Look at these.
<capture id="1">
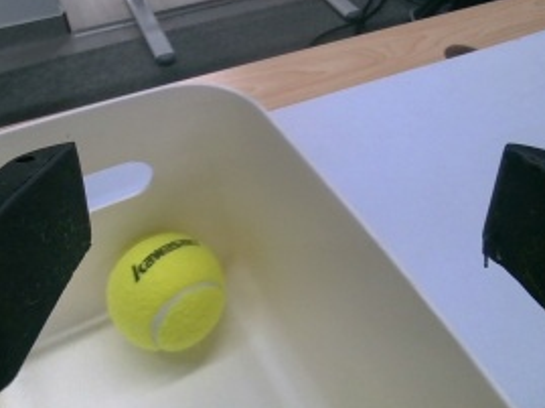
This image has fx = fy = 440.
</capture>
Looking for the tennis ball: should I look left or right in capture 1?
Left
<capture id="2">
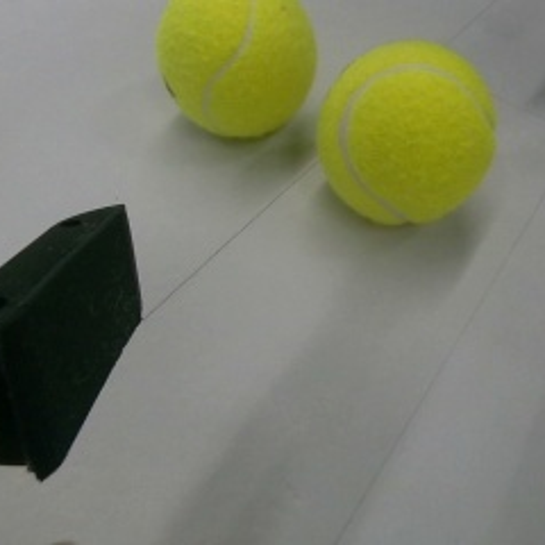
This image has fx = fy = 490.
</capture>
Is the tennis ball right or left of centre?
Right
